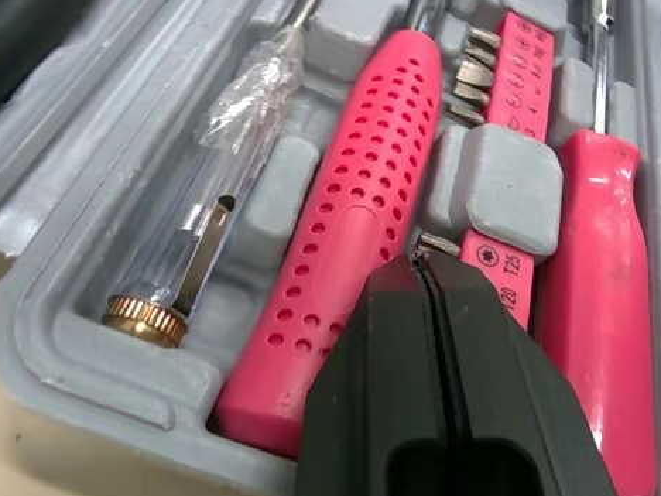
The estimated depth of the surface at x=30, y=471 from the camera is 9.1 cm.
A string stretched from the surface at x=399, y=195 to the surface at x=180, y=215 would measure 4.1 cm.
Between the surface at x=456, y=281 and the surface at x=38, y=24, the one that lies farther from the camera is the surface at x=38, y=24.
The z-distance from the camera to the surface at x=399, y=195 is 10.9 cm.
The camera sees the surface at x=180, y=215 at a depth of 10.1 cm.
